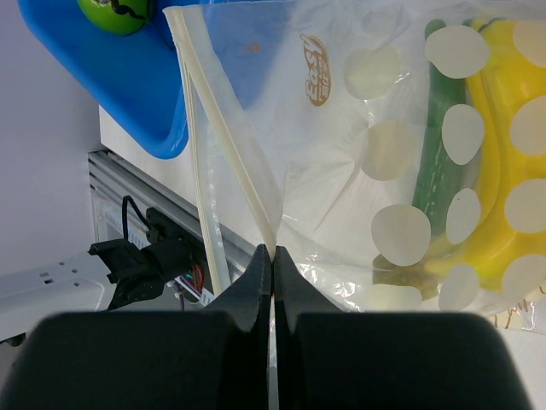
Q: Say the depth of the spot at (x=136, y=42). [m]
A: 0.402
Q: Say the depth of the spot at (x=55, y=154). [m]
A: 0.613
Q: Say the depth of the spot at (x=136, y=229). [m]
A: 0.620
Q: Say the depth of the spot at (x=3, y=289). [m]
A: 0.322
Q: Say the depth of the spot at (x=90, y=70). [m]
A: 0.347
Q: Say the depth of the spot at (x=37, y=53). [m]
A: 0.520
